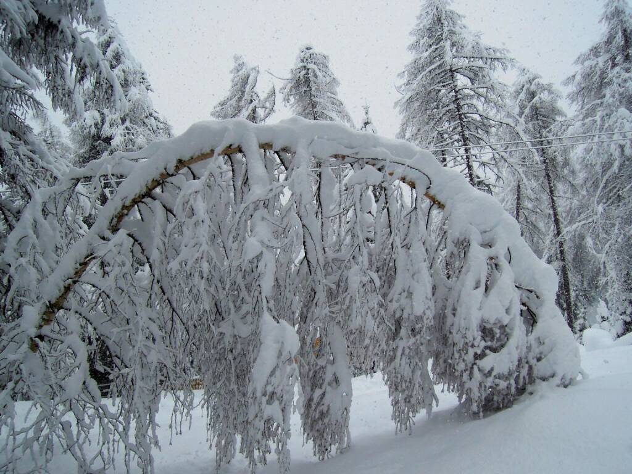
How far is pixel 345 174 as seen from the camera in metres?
6.20

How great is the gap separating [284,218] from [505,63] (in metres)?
12.0

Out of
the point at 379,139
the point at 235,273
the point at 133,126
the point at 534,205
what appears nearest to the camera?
the point at 235,273

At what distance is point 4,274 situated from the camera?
438cm

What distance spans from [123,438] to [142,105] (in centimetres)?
1207

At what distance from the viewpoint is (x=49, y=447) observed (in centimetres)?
353

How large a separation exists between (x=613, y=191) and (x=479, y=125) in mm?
5536

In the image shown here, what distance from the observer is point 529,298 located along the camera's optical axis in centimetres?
411

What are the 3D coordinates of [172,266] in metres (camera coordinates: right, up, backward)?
(-1.18, -0.25, -3.13)

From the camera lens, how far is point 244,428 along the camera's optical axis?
4.07 metres

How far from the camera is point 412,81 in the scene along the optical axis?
1262 centimetres

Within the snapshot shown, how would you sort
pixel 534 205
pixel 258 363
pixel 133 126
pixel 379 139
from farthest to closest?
1. pixel 534 205
2. pixel 133 126
3. pixel 379 139
4. pixel 258 363

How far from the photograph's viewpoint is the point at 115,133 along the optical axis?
1220cm

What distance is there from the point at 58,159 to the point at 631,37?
17.2 meters

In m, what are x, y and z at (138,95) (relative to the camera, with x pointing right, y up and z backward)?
(-6.00, 4.77, -12.85)

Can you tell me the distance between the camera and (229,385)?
13.1 ft

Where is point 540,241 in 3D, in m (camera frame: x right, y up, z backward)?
(11.43, -0.20, -19.36)

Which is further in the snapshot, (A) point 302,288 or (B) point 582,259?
(B) point 582,259

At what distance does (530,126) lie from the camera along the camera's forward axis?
56.3ft

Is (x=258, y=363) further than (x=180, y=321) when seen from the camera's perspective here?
No

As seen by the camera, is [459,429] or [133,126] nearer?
[459,429]

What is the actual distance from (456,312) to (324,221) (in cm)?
170

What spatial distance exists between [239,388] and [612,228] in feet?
49.0
